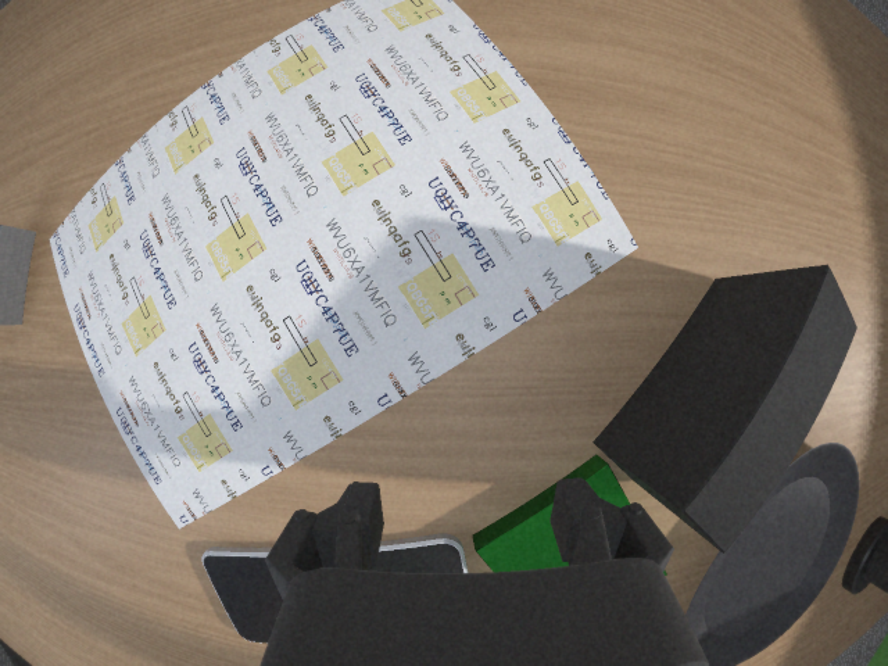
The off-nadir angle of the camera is 3 degrees.
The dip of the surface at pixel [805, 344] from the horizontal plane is 0 degrees.
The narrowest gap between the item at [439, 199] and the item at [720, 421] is 1.8 inches.
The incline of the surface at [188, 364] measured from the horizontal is 0 degrees.
